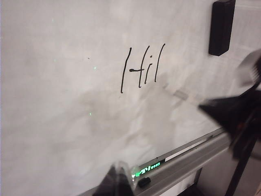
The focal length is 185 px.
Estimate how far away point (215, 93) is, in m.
0.59
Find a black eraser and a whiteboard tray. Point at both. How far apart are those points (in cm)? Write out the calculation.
Black eraser: at (221, 26), depth ≈ 41.5 cm
Whiteboard tray: at (195, 157), depth ≈ 61.4 cm
Offset in the image plane ≈ 35.7 cm
Depth offset = 61.4 - 41.5 = 19.9 cm
Straight-line distance = √(offset in the image plane² + depth offset²) = √(35.7² + 19.9²) = 40.9 cm
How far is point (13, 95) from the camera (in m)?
0.24
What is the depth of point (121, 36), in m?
0.30
